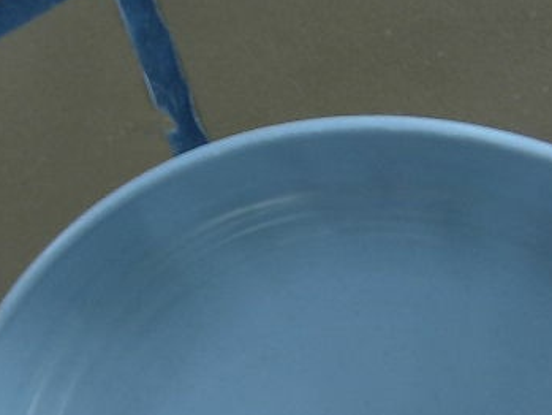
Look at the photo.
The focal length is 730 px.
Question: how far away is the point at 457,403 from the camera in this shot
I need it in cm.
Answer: 15 centimetres

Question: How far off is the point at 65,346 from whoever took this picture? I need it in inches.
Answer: 6 inches

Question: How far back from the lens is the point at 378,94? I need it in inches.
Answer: 6 inches

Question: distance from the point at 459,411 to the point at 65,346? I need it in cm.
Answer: 9 centimetres

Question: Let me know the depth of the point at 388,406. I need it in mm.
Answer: 151 millimetres

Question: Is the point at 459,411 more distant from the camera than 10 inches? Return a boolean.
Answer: False

